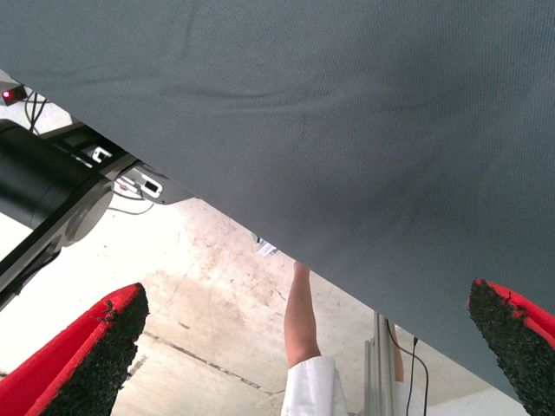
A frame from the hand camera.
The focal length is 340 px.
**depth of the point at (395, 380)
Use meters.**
0.927 m

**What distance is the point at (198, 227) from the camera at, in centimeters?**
151.6 cm

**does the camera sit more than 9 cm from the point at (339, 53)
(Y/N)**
Y

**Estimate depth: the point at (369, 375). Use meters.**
0.959 m

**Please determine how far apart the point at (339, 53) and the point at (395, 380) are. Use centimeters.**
98.4 cm

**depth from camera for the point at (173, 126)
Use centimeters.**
20.0 cm

